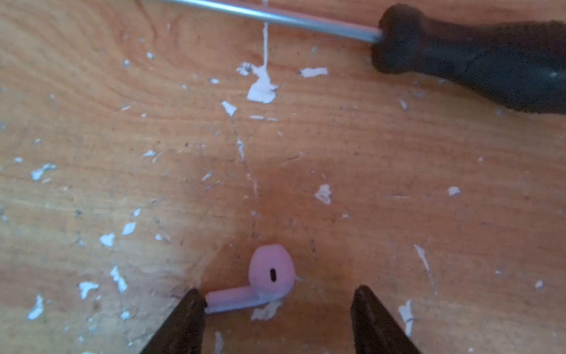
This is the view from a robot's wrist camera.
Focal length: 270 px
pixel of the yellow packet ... Not visible.
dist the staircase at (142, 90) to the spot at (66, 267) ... No staircase in view.
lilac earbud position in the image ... (271, 271)
